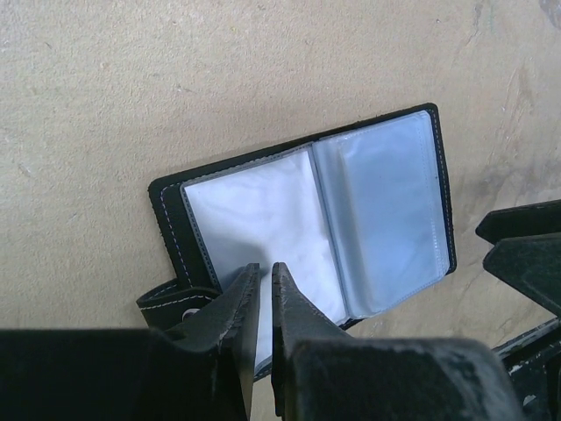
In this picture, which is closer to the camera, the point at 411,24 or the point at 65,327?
the point at 65,327

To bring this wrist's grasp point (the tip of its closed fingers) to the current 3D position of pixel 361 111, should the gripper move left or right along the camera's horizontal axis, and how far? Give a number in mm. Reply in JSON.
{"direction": "right", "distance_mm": 47}

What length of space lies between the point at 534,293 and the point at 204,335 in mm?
110

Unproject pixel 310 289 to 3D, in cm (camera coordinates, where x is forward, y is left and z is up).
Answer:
(16.4, -1.2, -3.7)

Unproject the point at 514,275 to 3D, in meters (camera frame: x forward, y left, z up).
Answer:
(0.116, -0.079, -0.021)

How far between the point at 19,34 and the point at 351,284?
6.50 inches

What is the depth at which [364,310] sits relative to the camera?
0.584ft

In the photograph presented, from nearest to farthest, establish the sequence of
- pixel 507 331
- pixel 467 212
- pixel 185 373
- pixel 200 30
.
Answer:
pixel 185 373, pixel 200 30, pixel 467 212, pixel 507 331

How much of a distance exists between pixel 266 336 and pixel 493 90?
208 mm

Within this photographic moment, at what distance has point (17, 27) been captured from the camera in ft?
0.36

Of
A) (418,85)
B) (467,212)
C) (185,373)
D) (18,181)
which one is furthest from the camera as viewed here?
(467,212)

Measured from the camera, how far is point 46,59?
11.3cm

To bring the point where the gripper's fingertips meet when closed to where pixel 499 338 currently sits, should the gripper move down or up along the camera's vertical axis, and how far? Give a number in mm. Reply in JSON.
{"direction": "down", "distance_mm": 72}

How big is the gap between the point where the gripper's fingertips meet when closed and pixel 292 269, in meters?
0.01

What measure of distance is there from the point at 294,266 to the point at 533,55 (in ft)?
0.75

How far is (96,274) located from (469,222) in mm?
217

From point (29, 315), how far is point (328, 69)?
159 mm

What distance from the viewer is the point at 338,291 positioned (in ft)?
0.57

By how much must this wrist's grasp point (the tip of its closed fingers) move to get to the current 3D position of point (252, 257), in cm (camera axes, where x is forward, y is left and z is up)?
(-0.1, 0.6, 0.6)

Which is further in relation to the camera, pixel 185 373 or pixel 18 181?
pixel 18 181

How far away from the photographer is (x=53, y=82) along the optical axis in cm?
11.5

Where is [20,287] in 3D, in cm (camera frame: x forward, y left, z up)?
(11.8, 9.2, -2.6)

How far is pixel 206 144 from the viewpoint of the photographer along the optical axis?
141 mm

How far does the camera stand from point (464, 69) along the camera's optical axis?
205mm

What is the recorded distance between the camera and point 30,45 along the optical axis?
111 mm

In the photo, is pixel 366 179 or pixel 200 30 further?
pixel 366 179

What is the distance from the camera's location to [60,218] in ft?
0.40
